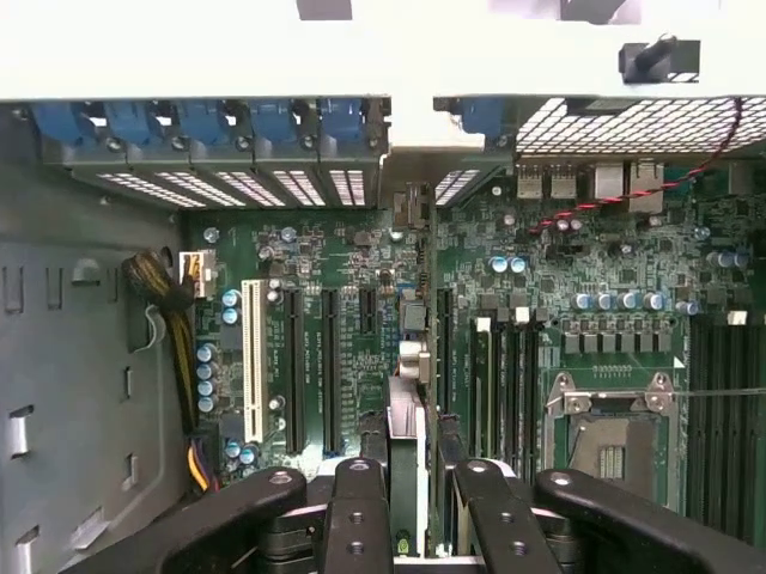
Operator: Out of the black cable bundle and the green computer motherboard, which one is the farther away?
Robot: The green computer motherboard
